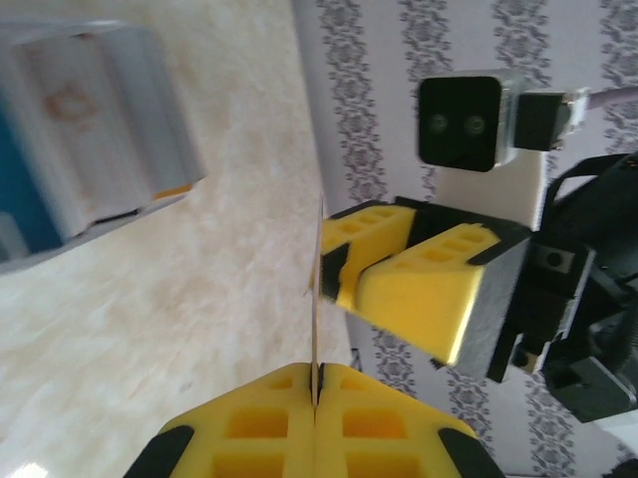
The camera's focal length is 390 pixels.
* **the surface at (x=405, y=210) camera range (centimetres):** 17.9
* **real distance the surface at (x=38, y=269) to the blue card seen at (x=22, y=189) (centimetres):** 7.3
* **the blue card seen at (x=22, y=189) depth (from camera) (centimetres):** 16.7
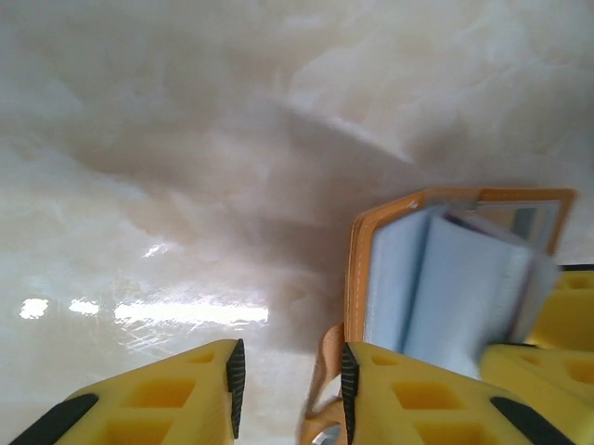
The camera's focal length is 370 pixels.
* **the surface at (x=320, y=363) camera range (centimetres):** 17.9
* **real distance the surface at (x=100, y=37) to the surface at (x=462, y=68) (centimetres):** 13.9
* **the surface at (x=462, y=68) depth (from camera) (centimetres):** 15.5
